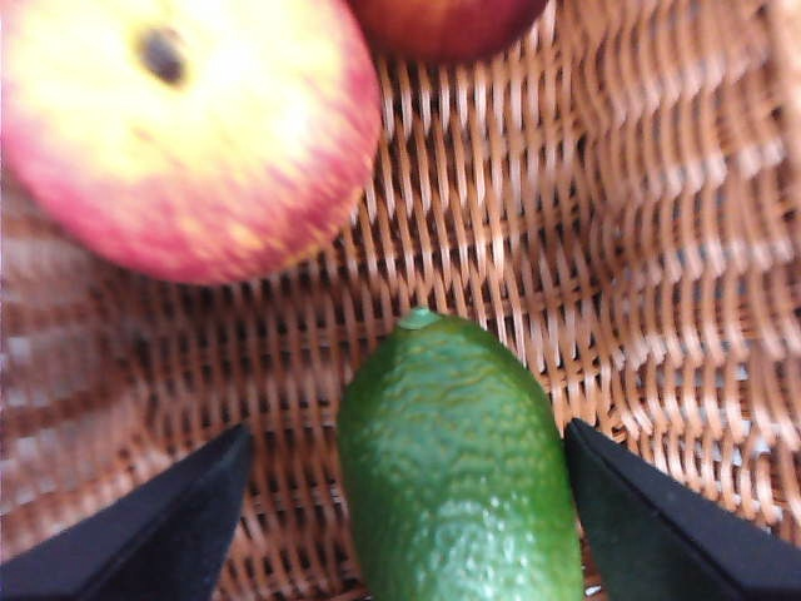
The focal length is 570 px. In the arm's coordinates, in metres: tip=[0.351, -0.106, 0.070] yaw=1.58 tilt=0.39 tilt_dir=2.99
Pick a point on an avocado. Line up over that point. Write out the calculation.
Avocado: pixel (457, 470)
Spot straight below the gripper: (414, 437)
Error right in the picture ≈ 0.007 m
Error up in the picture ≈ -0.003 m
Picture right, in the arm's axes = (cos(yaw), sin(yaw)) = (cos(1.58), sin(1.58)) = (-0.009, 1.000)
Picture up, in the arm's axes = (-sin(yaw), cos(yaw)) = (-1.000, -0.009)
Move = error right × picture right + error up × picture up = 0.007 × (-0.009, 1.000) + (-0.003) × (-1.000, -0.009) = (0.003, 0.007) m
Target = tip + move = (0.351, -0.106) + (0.003, 0.007) = (0.354, -0.099) m
Distance to move = √(0.003² + 0.007²) = 0.008 m
Lined up to begin with (within 0.02 m)? 0.008 < 0.02, so yes
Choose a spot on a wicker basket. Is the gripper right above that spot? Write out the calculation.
Wicker basket: pixel (651, 251)
Spot straight below the gripper: (414, 437)
Error right in the picture ≈ 0.064 m
Error up in the picture ≈ 0.042 m
Picture right, in the arm's axes = (cos(yaw), sin(yaw)) = (cos(1.58), sin(1.58)) = (-0.009, 1.000)
Picture up, in the arm's axes = (-sin(yaw), cos(yaw)) = (-1.000, -0.009)
Move = error right × picture right + error up × picture up = 0.064 × (-0.009, 1.000) + 0.042 × (-1.000, -0.009) = (-0.043, 0.064) m
Target = tip + move = (0.351, -0.106) + (-0.043, 0.064) = (0.308, -0.042) m
Distance to move = √((-0.043)² + 0.064²) = 0.077 m
Lined up (within 0.02 m)? 0.077 ≥ 0.02, so no
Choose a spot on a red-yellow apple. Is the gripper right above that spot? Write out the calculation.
Red-yellow apple: pixel (189, 125)
Spot straight below the gripper: (414, 437)
Error right in the picture ≈ -0.037 m
Error up in the picture ≈ 0.056 m
Picture right, in the arm's axes = (cos(yaw), sin(yaw)) = (cos(1.58), sin(1.58)) = (-0.009, 1.000)
Picture up, in the arm's axes = (-sin(yaw), cos(yaw)) = (-1.000, -0.009)
Move = error right × picture right + error up × picture up = -0.037 × (-0.009, 1.000) + 0.056 × (-1.000, -0.009) = (-0.056, -0.038) m
Target = tip + move = (0.351, -0.106) + (-0.056, -0.038) = (0.295, -0.144) m
Distance to move = √((-0.056)² + (-0.038)²) = 0.068 m
Lined up (within 0.02 m)? 0.068 ≥ 0.02, so no
